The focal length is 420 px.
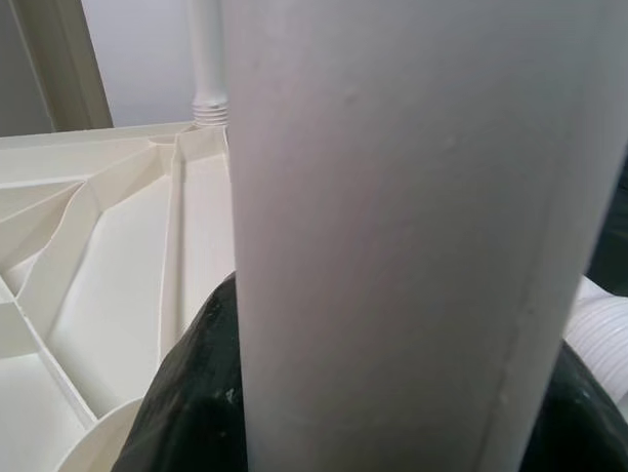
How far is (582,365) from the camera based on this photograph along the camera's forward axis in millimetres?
66

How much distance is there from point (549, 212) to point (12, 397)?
0.218 metres

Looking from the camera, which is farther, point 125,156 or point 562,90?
point 125,156

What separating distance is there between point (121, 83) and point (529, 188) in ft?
1.861

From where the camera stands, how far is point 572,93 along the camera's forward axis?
4.4cm

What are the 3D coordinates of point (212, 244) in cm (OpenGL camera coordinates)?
(-6.8, -0.6, -27.8)

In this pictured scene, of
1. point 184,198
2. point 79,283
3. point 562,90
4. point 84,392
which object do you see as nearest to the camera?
point 562,90

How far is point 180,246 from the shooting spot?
279mm

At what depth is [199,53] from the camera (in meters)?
0.418

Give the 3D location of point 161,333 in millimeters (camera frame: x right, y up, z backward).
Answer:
(-76, -48, -205)

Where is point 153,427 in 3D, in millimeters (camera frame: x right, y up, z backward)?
(-21, -25, -55)

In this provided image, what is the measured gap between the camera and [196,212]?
0.321 metres

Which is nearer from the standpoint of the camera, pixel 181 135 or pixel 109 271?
pixel 109 271

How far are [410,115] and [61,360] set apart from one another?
8.46 inches

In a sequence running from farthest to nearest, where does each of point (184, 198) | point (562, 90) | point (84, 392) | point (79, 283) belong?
point (184, 198), point (79, 283), point (84, 392), point (562, 90)

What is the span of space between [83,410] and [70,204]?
0.200 metres

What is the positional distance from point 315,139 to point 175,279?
8.54 inches

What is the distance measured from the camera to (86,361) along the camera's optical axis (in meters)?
0.197

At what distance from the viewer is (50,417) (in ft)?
0.563

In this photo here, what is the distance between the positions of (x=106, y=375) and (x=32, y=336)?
54mm

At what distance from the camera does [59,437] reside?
164 mm

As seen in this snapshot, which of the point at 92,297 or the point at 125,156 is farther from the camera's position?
the point at 125,156

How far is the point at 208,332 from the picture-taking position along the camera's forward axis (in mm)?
65
